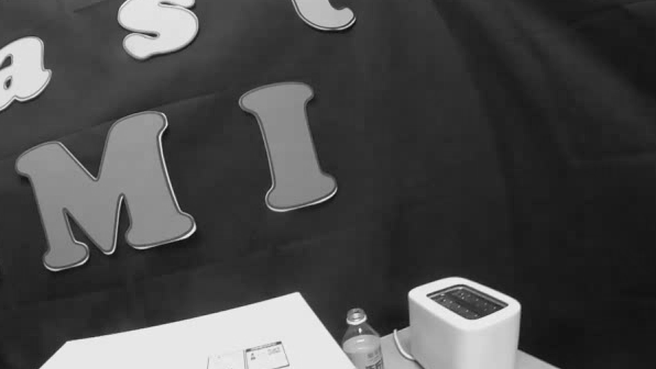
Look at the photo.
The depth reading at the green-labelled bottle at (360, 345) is 0.497 m.
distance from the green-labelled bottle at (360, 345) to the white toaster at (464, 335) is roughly 0.167 m
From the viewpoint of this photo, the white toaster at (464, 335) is 0.458 m away.
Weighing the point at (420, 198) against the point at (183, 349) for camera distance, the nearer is the point at (183, 349).
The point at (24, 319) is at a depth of 0.547 m.
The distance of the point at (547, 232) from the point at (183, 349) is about 0.908 m.
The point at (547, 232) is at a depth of 0.816 m.
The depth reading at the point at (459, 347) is 0.467 m.
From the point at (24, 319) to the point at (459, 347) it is 0.940 m.
